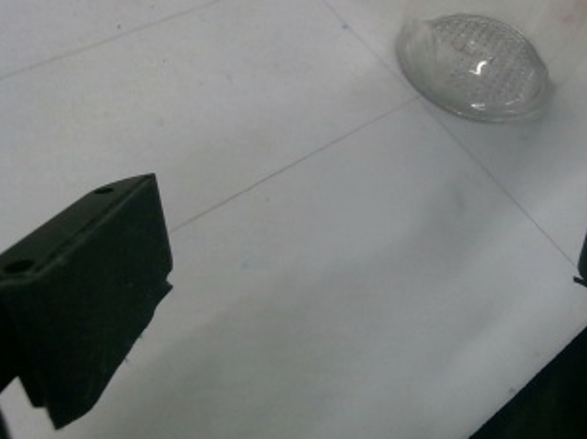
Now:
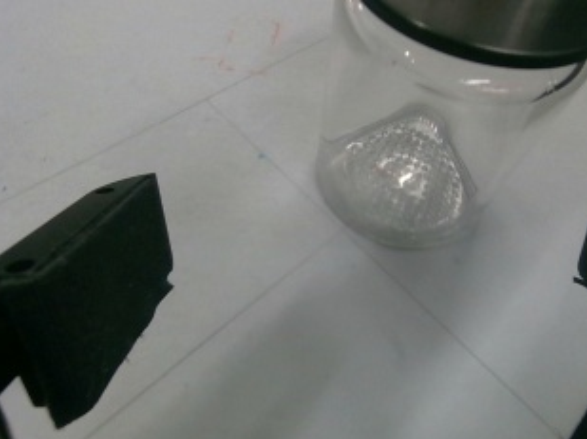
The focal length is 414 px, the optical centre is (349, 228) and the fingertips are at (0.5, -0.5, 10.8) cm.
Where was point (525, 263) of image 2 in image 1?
out of view
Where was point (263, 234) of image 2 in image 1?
[342, 92]
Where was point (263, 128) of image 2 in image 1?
[348, 3]
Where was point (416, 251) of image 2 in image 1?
[486, 124]
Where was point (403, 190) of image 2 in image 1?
[478, 73]
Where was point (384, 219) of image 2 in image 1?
[457, 94]
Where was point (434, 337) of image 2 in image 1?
[493, 198]
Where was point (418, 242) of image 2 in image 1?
[489, 116]
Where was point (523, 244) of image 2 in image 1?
out of view
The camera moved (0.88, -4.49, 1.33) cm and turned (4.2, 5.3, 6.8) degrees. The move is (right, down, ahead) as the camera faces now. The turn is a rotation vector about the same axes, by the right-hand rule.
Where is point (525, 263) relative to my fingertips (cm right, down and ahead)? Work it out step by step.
In image 1: out of view, so can't triangulate
Estimated depth ≈ 17.1 cm
Right of the camera = (x - centre x) · depth / focal length = (525 - 349) · 17.1 / 414 = 7.3 cm
Down from the camera = (y - centre y) · depth / focal length = (263 - 228) · 17.1 / 414 = 1.4 cm
From the fingertips = (right, down, depth) - fingertips = (7.3, 1.4, 17.1) - (0.5, -0.5, 10.8) = (6.8, 1.9, 6.3) cm
Between the fingers? no
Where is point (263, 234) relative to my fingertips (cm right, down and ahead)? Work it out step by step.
In image 1: (342, 92)
Lens distortion: small
Without the rotation = (342, 92) rotated by (-4.2, -5.3, -6.8) degrees = (290, 128)
Disparity in y = 128 - 234 = -106 px
Pixels from centre = 128 - 228 = -100 px
Depth = (focal length · move down - pixels from centre · move ahead) / disparity = (414 · (-4.49) - (-100) · 1.33) / (-106) = (-1858.86 - (-133)) / (-106) = -1725.86 / (-106) = 16.3 cm
Right of the camera = (x - centre x) · depth / focal length = (263 - 349) · 16.3 / 414 = -3.4 cm
Down from the camera = (y - centre y) · depth / focal length = (234 - 228) · 16.3 / 414 = 0.2 cm
From the fingertips = (right, down, depth) - fingertips = (-3.4, 0.2, 16.3) - (0.5, -0.5, 10.8) = (-3.9, 0.7, 5.5) cm
Between the fingers? no
